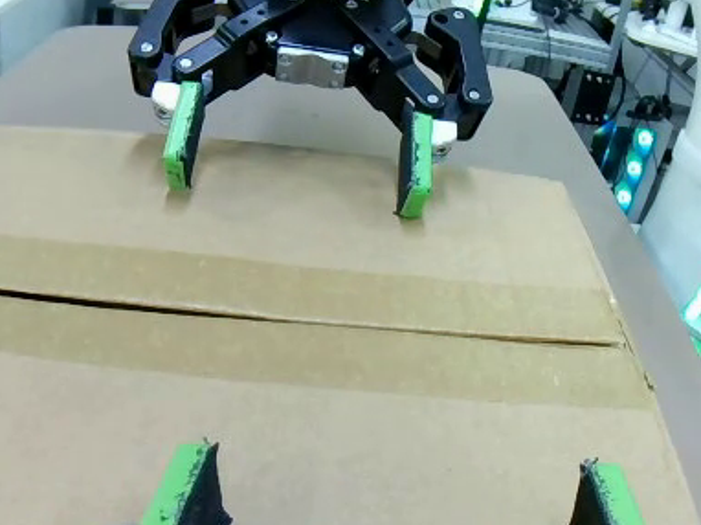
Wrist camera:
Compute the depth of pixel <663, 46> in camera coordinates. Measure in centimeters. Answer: 147.5
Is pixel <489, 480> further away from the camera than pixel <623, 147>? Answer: no
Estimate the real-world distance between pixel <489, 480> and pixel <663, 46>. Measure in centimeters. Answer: 161.9
